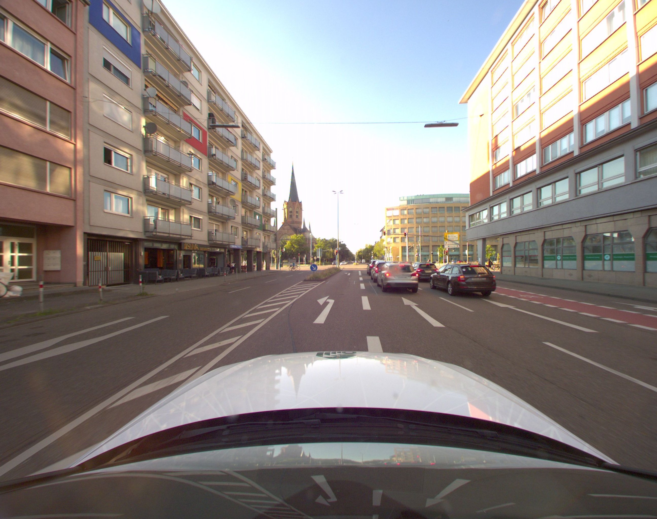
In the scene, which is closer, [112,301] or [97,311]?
[97,311]

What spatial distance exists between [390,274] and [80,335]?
1075 centimetres

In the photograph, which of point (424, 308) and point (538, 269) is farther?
point (538, 269)

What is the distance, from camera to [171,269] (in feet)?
75.8

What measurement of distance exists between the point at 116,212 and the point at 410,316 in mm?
18423

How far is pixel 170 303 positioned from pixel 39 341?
4.64 m

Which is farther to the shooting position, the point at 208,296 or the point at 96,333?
the point at 208,296

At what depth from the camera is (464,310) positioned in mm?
7859

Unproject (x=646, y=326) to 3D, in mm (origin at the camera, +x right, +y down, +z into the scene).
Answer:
(7711, 1651, 6046)

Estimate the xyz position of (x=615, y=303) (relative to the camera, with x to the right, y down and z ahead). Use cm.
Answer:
(1075, 171, 935)

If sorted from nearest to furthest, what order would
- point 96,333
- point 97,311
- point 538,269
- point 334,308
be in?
1. point 96,333
2. point 334,308
3. point 97,311
4. point 538,269

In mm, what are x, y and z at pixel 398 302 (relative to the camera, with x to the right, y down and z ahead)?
(2427, 1660, 9190)

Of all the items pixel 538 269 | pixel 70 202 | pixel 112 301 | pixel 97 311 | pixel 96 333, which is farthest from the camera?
pixel 538 269

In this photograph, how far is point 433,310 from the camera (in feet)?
25.7

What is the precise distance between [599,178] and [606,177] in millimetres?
357

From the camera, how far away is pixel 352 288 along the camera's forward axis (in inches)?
573

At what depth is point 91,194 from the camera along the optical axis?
45.1 ft

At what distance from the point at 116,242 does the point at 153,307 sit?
38.7ft

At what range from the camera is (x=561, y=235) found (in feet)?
59.0

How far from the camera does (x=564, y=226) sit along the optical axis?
17.7 m

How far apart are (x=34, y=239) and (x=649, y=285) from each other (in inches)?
1253

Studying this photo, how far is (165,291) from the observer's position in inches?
552

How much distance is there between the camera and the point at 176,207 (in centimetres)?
2047
